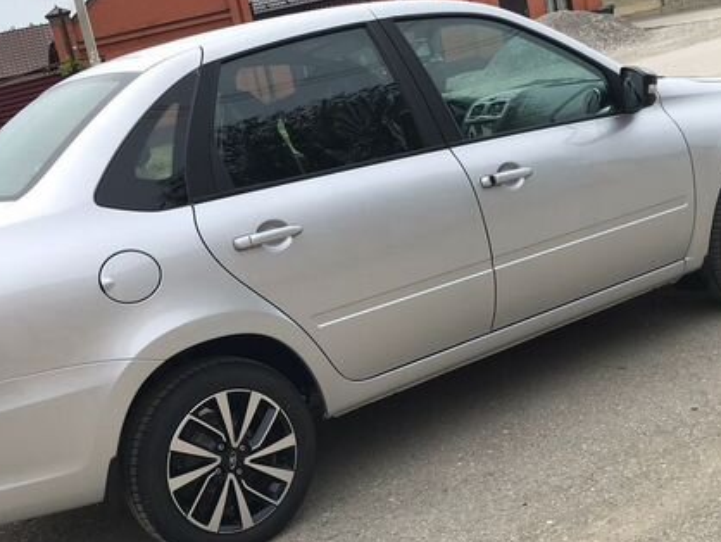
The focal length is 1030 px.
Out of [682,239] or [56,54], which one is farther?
[56,54]

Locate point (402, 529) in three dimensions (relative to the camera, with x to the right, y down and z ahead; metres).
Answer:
(0.15, 0.91, 3.58)

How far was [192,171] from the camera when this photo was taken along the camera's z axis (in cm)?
357

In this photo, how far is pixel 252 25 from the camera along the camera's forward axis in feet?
13.2

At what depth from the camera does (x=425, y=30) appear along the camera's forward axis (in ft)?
14.0

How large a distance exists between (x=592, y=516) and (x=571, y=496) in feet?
0.62

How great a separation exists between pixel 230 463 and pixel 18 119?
187cm

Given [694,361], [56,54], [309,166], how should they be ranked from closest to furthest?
[309,166]
[694,361]
[56,54]

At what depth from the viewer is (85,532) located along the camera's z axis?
159 inches

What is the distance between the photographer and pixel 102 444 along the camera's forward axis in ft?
10.7

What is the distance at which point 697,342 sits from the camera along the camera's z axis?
483cm

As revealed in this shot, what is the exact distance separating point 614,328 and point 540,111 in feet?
4.57

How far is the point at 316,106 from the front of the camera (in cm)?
390

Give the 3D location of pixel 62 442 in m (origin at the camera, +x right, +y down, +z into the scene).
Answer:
(-0.94, 0.54, 3.21)

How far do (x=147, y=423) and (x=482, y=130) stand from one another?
1.85 m

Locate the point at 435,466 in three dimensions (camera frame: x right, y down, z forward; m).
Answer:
(0.30, 0.78, 4.05)

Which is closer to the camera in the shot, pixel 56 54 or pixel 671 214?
pixel 671 214

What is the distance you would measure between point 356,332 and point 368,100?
36.0 inches

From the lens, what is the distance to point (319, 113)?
3.90m

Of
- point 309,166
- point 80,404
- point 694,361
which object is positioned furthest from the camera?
point 694,361

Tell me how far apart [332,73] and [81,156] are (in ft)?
3.44

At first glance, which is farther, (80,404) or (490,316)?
(490,316)

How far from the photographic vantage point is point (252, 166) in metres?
3.68
